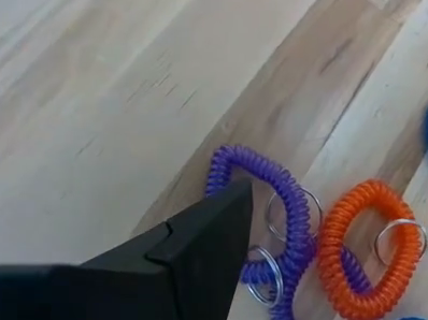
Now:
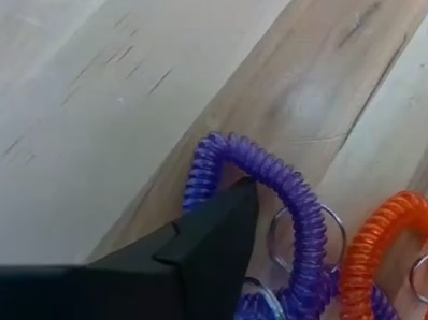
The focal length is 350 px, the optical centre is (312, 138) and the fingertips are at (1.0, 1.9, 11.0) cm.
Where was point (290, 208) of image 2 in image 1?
[281, 195]
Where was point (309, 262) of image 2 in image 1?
[297, 233]
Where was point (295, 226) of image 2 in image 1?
[286, 208]
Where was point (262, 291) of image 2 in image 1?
[265, 255]
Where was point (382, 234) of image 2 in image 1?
[351, 212]
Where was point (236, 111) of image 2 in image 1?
[243, 120]
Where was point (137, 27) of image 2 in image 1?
[172, 61]
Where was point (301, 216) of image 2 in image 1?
[290, 201]
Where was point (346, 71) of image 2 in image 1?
[326, 90]
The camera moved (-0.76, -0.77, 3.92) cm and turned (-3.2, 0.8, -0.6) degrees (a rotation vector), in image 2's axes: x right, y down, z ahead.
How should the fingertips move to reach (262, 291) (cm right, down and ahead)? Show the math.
In image 1: (265, 255)
Lens distortion: small
Corrected for the turn = (265, 255) rotated by (3.2, -0.8, 0.6) degrees = (260, 233)
Parallax in y = 233 - 291 = -58 px
Pixels from centre = 233 - 138 = 95 px
Depth = (focal length * move down - pixels from centre * move ahead) / parallax = (350 * (-0.77) - 95 * 3.92) / (-58) = (-269.5 - 372.4) / (-58) = -641.9 / (-58) = 11.1 cm
Right of the camera = (x - centre x) * depth / focal length = (262 - 312) * 11.1 / 350 = -1.6 cm
Down from the camera = (y - centre y) * depth / focal length = (291 - 138) * 11.1 / 350 = 4.9 cm
Offset = (right, down, depth) - fingertips = (-1.6, 4.9, 11.1) - (1.0, 1.9, 11.0) = (-2.6, 3.0, 0.1) cm
If I closed now, would that point be between the fingertips? no
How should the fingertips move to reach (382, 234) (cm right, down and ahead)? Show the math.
In image 1: (351, 212)
Lens distortion: small
Corrected for the turn = (351, 212) rotated by (3.2, -0.8, 0.6) degrees = (345, 192)
Parallax in y = 192 - 234 = -42 px
Pixels from centre = 192 - 138 = 54 px
Depth = (focal length * move down - pixels from centre * move ahead) / parallax = (350 * (-0.77) - 54 * 3.92) / (-42) = (-269.5 - 211.68) / (-42) = -481.18 / (-42) = 11.5 cm
Right of the camera = (x - centre x) * depth / focal length = (382 - 312) * 11.5 / 350 = 2.3 cm
Down from the camera = (y - centre y) * depth / focal length = (234 - 138) * 11.5 / 350 = 3.2 cm
Offset = (right, down, depth) - fingertips = (2.3, 3.2, 11.5) - (1.0, 1.9, 11.0) = (1.3, 1.3, 0.5) cm
If I closed now, would that point be between the fingertips? maybe
